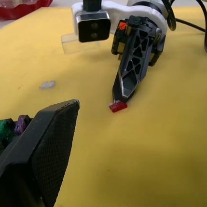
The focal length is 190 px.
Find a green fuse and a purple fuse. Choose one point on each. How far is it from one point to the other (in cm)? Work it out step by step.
Green fuse: pixel (1, 128), depth ≈ 14.7 cm
Purple fuse: pixel (21, 122), depth ≈ 15.0 cm
Difference across the image ≈ 1.5 cm
Depth difference = 15.0 - 14.7 = 0.3 cm
Distance = √(difference across the image² + depth difference²) = √(1.5² + 0.3²) = 1.5 cm
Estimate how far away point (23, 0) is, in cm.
67.3
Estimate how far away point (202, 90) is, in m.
0.219
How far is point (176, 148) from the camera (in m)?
0.160
